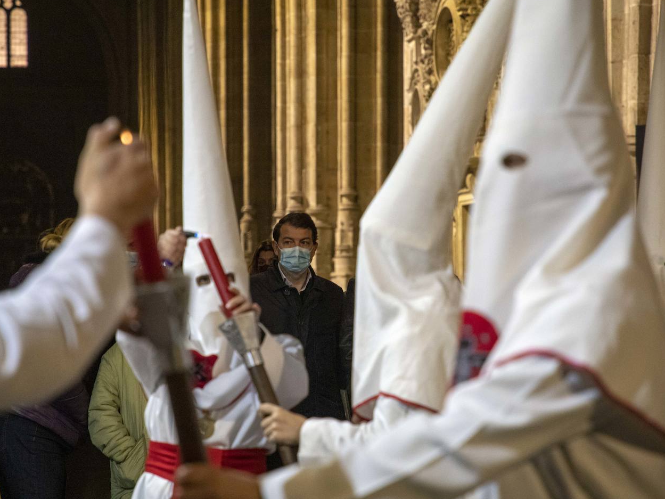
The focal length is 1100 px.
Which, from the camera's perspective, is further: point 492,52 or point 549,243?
point 492,52

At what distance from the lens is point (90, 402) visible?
4.89 metres

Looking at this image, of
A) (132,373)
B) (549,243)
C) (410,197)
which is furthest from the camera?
(132,373)

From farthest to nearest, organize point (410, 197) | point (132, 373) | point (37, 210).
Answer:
point (37, 210)
point (132, 373)
point (410, 197)

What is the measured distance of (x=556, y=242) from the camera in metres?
1.59

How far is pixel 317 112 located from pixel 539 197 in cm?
966

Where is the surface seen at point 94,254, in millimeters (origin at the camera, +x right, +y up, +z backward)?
(-304, -6, -1407)

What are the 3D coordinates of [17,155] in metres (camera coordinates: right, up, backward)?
(-7.40, 2.20, -25.84)

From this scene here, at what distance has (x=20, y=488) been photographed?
4.70m

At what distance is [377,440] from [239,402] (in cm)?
157

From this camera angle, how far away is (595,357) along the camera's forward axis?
1.48 meters

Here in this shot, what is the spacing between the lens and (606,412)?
1.54m

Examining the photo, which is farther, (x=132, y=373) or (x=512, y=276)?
(x=132, y=373)

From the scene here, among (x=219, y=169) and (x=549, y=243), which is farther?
(x=219, y=169)

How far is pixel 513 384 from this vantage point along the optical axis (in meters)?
1.49

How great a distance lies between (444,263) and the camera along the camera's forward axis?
2.47 meters

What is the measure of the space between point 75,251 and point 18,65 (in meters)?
26.2

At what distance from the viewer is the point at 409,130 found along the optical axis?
8.70 meters

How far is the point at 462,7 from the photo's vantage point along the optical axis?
757 cm

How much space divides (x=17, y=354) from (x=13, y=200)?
25.2 meters

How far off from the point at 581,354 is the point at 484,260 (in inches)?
9.1

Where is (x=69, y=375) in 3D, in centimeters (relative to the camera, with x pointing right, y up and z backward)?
(-34, -16, -141)

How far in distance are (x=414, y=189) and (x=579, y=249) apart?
83 cm
